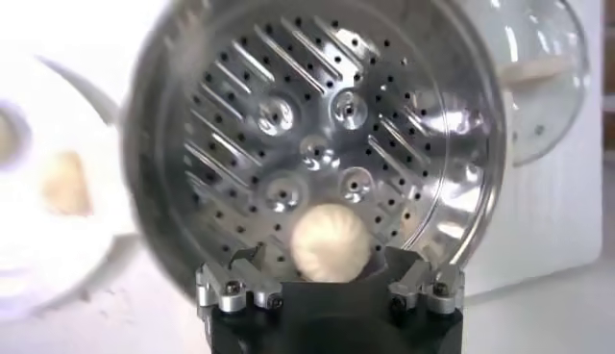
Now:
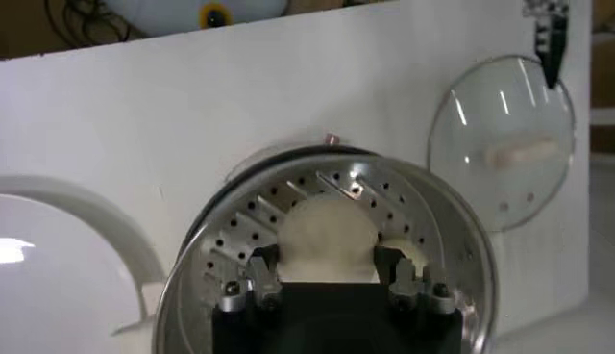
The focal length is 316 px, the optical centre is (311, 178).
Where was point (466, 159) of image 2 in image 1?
hidden
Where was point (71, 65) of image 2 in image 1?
out of view
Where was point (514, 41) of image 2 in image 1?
out of view
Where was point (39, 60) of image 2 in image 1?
out of view
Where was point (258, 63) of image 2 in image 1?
out of view
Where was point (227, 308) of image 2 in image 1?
on the gripper
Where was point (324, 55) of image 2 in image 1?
out of view
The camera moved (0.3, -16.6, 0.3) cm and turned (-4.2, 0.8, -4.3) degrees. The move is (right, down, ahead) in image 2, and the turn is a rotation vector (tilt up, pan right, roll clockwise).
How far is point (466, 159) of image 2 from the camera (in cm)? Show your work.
In image 1: hidden, so can't triangulate
Estimated depth ≈ 50.0 cm
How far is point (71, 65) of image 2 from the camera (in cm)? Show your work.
In image 1: out of view, so can't triangulate
Estimated depth ≈ 36.3 cm
